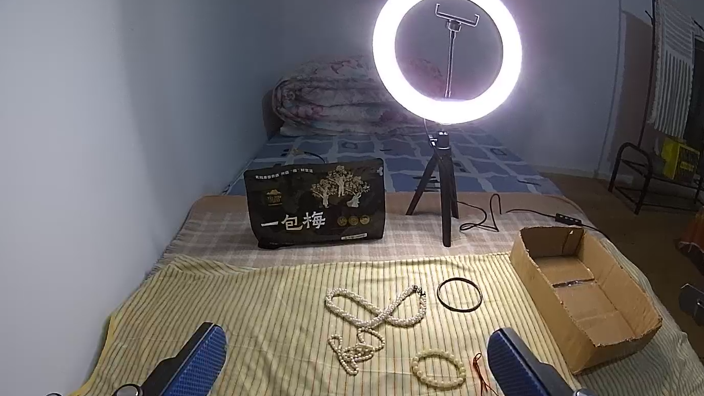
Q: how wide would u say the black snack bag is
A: 5.5 inches
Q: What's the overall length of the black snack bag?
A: 9.3 inches
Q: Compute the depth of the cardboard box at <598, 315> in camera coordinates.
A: 14.7 inches
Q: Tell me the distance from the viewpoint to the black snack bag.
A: 21.0 inches
